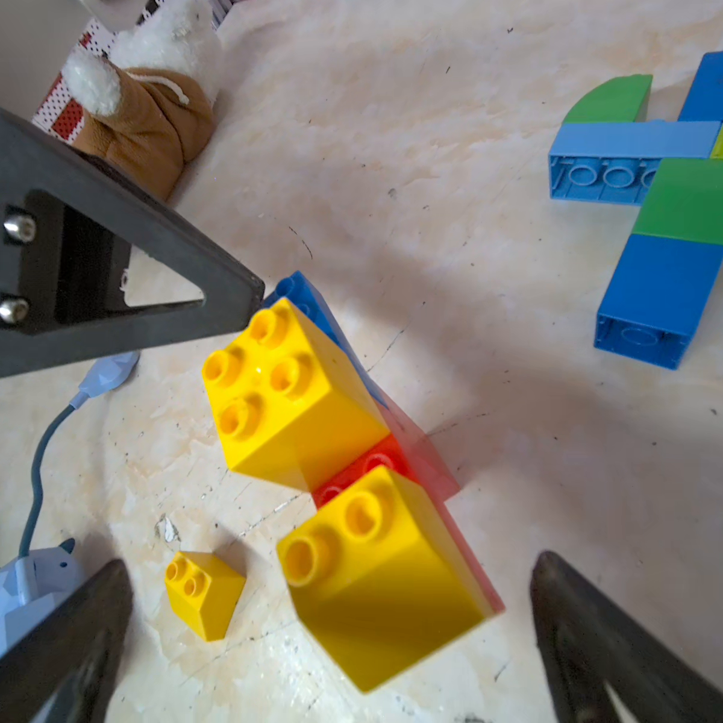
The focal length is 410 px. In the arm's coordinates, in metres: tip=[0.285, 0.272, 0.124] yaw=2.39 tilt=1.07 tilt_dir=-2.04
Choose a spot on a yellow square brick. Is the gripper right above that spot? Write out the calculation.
Yellow square brick: at (203, 583)
Spot straight below the gripper: (439, 602)
Offset right in the picture ~ -0.115 m
Offset up in the picture ~ 0.007 m
Picture right, in the arm's axes = (cos(yaw), sin(yaw)) = (cos(2.39), sin(2.39)) = (-0.731, 0.683)
Picture up, in the arm's axes = (-sin(yaw), cos(yaw)) = (-0.683, -0.731)
Move = offset right * picture right + offset up * picture up = -0.115 * (-0.731, 0.683) + 0.007 * (-0.683, -0.731) = (0.079, -0.084) m
Goal = tip + move = (0.285, 0.272) + (0.079, -0.084) = (0.364, 0.188) m
Distance to move = sqrt(0.079**2 + (-0.084)**2) = 0.115 m
Lined up (within 0.02 m)? 0.115 >= 0.02, so no
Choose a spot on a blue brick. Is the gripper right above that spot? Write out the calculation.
Blue brick: at (657, 294)
Spot straight below the gripper: (439, 602)
Offset right in the picture ~ 0.107 m
Offset up in the picture ~ 0.096 m
Picture right, in the arm's axes = (cos(yaw), sin(yaw)) = (cos(2.39), sin(2.39)) = (-0.731, 0.683)
Picture up, in the arm's axes = (-sin(yaw), cos(yaw)) = (-0.683, -0.731)
Move = offset right * picture right + offset up * picture up = 0.107 * (-0.731, 0.683) + 0.096 * (-0.683, -0.731) = (-0.144, 0.003) m
Goal = tip + move = (0.285, 0.272) + (-0.144, 0.003) = (0.141, 0.275) m
Distance to move = sqrt((-0.144)**2 + 0.003**2) = 0.144 m
Lined up (within 0.02 m)? 0.144 >= 0.02, so no
